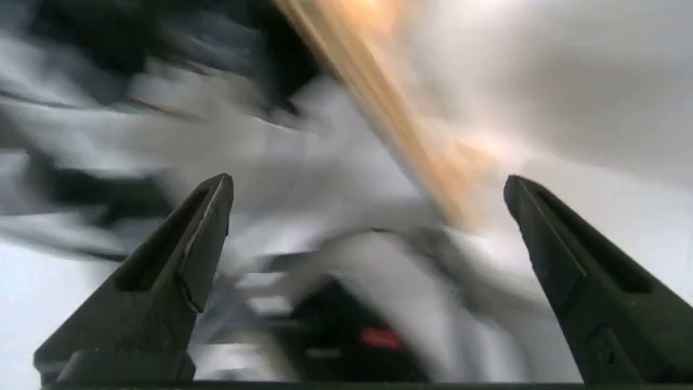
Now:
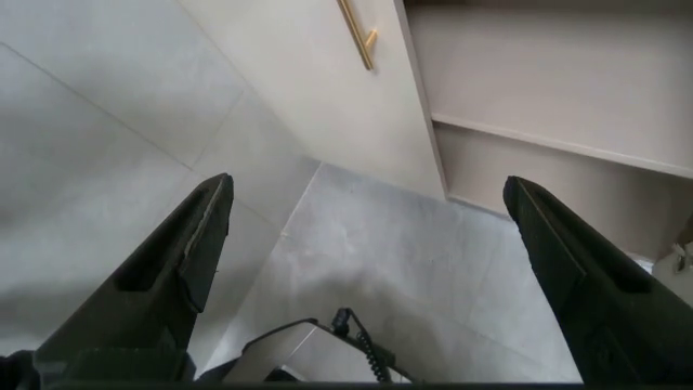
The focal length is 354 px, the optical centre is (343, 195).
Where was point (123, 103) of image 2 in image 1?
out of view
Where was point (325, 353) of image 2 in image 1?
[396, 279]
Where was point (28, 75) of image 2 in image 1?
out of view
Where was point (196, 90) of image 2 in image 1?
out of view
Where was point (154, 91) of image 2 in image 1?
out of view
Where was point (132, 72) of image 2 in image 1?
out of view
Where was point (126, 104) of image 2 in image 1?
out of view
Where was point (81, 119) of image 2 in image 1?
out of view
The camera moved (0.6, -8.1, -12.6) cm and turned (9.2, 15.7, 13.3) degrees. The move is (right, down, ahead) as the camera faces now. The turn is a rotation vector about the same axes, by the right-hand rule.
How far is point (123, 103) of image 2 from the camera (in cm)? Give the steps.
In image 1: out of view, so can't triangulate
Estimated depth ≈ 61.3 cm
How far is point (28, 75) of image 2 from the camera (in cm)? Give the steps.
In image 1: out of view, so can't triangulate
Estimated depth ≈ 51.1 cm
